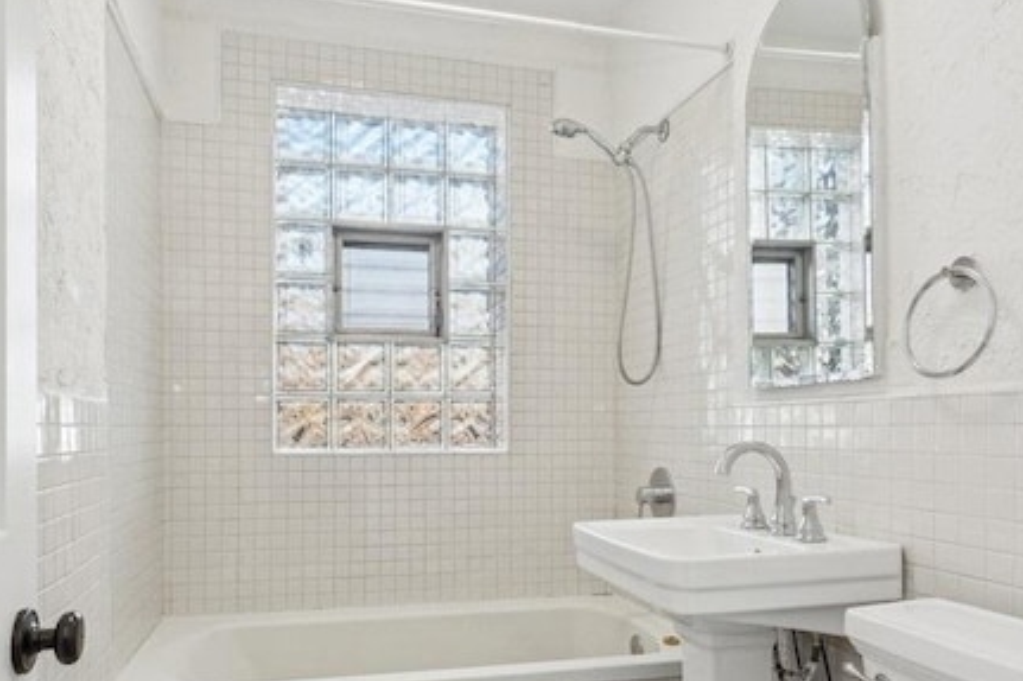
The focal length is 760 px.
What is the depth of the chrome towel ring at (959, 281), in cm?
130.9
